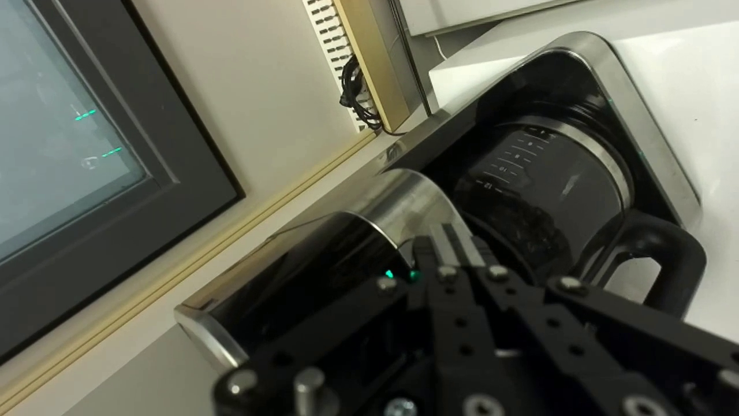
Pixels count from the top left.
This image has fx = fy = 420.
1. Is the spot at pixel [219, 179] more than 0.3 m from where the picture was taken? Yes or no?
Yes.
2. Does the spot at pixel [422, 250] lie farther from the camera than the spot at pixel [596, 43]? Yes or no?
No.
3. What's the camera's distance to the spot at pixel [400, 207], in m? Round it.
Approximately 0.22 m.
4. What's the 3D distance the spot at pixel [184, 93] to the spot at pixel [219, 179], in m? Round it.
Approximately 0.10 m.
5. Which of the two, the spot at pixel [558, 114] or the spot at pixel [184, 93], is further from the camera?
The spot at pixel [184, 93].
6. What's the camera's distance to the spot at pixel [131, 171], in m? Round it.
Approximately 0.46 m.
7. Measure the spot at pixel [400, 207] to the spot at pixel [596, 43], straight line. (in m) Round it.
Approximately 0.22 m.
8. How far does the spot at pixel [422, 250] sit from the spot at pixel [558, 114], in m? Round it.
Approximately 0.23 m.
